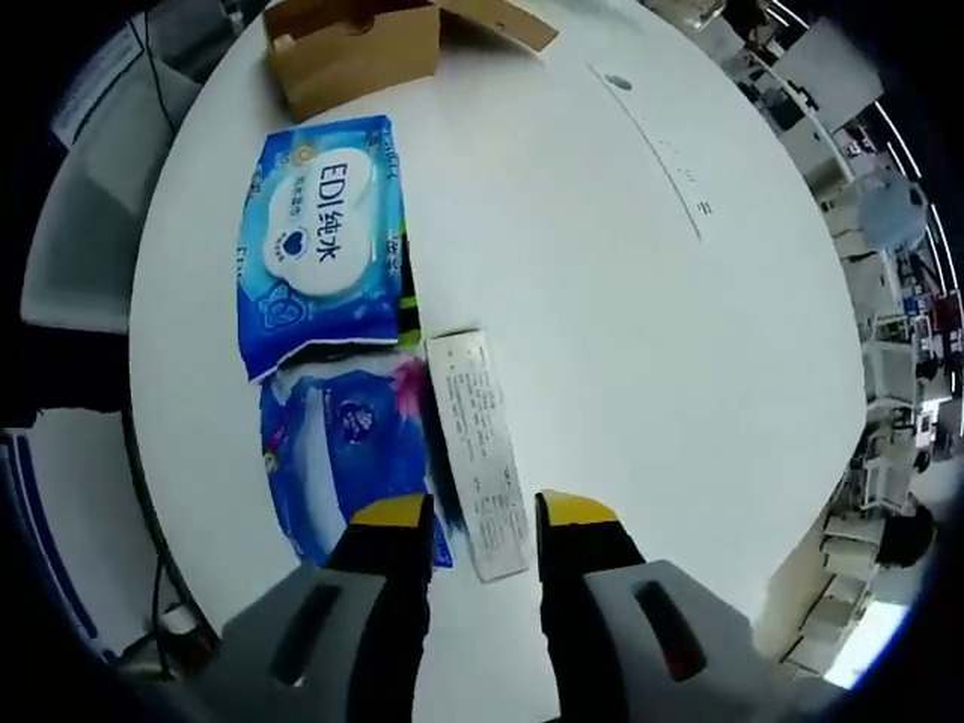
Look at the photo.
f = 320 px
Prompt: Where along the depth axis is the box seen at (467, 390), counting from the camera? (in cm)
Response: 13.1 centimetres.

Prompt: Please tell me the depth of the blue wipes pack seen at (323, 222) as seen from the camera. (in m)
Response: 0.161 metres.

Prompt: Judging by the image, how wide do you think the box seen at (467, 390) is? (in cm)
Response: 2.7 centimetres.

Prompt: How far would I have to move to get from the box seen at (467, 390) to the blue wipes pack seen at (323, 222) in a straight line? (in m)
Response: 0.134 metres.

